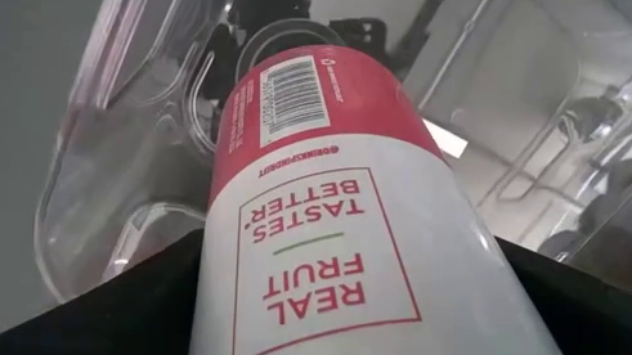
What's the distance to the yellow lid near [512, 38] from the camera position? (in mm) No yellow lid visible
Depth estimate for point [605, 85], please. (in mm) 190 mm
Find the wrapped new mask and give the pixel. Not in view
